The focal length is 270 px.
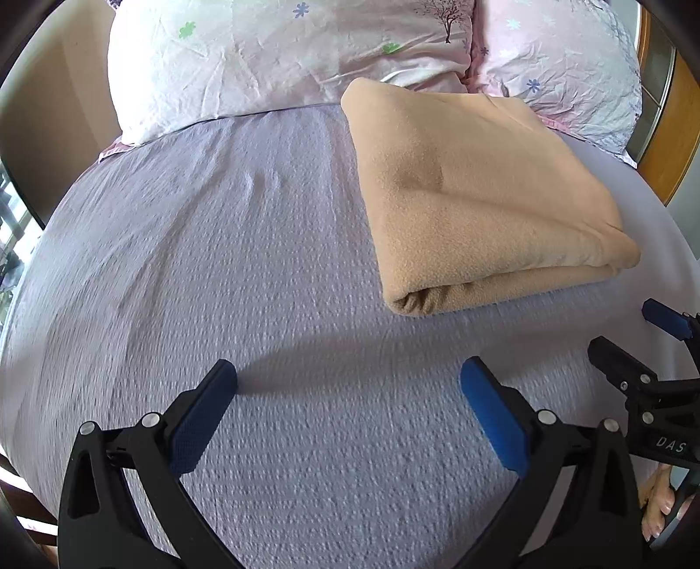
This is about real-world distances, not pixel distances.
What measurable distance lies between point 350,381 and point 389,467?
0.042 meters

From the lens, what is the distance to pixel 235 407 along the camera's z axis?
103mm

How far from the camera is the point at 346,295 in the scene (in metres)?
0.134

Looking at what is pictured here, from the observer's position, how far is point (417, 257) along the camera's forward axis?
0.368ft

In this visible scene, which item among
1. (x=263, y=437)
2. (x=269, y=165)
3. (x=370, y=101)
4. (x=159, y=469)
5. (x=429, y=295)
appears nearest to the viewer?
(x=159, y=469)

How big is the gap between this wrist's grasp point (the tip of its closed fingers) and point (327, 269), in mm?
46

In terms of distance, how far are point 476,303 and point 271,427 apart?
0.114m

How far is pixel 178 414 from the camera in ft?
0.219

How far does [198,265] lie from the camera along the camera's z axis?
0.145 m

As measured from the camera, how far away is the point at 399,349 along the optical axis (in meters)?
0.120

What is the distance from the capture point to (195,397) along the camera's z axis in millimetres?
77

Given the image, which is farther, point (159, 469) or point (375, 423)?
point (375, 423)

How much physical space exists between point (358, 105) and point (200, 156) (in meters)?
0.163

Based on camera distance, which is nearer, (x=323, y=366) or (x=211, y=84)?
(x=323, y=366)

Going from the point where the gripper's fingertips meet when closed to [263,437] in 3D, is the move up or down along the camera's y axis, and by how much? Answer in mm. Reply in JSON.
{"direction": "down", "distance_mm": 30}

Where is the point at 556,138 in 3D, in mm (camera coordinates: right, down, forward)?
(193, -138, 169)

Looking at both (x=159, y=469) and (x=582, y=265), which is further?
(x=582, y=265)

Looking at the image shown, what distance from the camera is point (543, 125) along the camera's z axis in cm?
18.4

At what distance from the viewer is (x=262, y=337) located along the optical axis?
12.2 centimetres

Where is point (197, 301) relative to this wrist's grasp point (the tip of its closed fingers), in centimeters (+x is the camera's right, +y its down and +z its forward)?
(-8.4, -2.6, 0.1)

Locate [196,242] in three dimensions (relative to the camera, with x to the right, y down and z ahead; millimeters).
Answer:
(-101, -28, 155)

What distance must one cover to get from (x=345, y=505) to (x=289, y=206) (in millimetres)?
169

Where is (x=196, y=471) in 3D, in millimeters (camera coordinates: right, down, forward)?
(-69, 84, 85)

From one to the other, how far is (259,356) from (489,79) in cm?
43.8

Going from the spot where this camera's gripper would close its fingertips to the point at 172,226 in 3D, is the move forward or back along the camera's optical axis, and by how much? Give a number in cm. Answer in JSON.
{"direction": "forward", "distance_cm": 3.5}

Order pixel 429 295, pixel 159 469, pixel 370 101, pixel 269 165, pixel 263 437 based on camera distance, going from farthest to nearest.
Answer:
pixel 269 165 → pixel 370 101 → pixel 429 295 → pixel 263 437 → pixel 159 469
